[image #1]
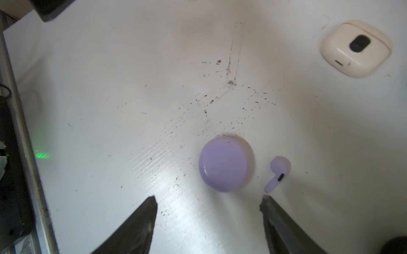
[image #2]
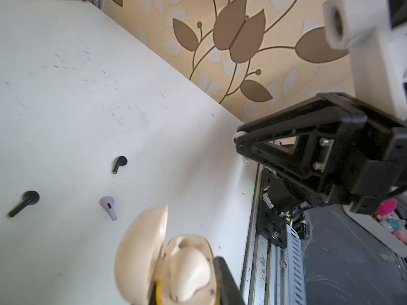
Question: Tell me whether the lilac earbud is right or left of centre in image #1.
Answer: right

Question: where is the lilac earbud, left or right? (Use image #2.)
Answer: left

